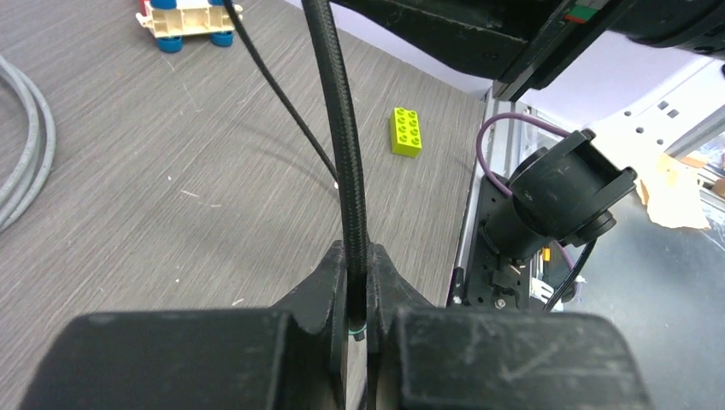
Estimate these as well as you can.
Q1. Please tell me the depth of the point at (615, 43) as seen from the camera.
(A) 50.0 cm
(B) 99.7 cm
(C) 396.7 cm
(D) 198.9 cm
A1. A

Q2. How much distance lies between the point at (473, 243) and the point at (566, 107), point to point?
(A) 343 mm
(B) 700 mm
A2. A

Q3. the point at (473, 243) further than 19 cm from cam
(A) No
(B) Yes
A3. B

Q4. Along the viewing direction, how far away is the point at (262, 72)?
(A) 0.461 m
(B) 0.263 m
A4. A

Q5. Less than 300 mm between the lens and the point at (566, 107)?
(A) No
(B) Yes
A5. A

